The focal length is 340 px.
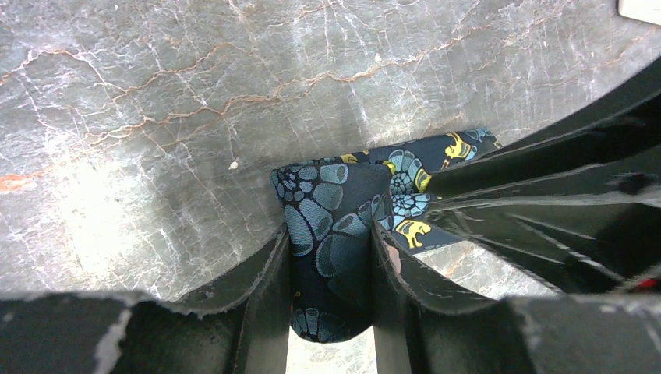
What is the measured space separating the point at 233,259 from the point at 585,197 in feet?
0.50

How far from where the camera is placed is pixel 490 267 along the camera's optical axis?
0.864 ft

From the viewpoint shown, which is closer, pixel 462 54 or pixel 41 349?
pixel 41 349

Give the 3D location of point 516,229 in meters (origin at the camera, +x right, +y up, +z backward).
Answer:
(0.078, -0.018, -0.145)

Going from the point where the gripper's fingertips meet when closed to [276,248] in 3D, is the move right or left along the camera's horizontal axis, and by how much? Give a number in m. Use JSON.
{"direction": "left", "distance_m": 0.017}

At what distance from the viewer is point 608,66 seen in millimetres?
321

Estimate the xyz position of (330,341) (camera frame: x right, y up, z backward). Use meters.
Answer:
(-0.002, -0.056, -0.121)

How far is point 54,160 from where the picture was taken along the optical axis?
0.14 m

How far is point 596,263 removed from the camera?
13.2 centimetres

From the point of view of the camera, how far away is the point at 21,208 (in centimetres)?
13.2

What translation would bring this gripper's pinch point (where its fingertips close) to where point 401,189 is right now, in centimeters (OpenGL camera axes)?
(4.0, 1.8, -4.9)

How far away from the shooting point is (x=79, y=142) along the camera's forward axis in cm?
13.8

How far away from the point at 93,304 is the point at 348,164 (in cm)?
9.4

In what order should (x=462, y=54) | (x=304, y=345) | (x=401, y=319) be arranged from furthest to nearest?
(x=462, y=54) → (x=304, y=345) → (x=401, y=319)

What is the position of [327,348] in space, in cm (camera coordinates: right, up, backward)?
(-0.5, -9.6, -20.1)

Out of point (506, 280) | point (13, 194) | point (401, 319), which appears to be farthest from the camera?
point (506, 280)

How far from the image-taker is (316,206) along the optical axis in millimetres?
117

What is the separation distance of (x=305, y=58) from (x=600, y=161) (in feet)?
0.48

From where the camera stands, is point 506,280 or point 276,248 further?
point 506,280

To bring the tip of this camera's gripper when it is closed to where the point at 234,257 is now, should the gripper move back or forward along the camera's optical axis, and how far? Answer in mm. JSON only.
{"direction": "forward", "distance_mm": 22}

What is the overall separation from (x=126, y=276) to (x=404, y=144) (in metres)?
0.16

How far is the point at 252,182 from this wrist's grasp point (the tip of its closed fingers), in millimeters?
51

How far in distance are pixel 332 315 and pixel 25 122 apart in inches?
5.49

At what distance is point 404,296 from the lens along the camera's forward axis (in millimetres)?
73

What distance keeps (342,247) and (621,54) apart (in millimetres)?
383

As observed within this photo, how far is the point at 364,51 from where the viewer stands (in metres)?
0.20
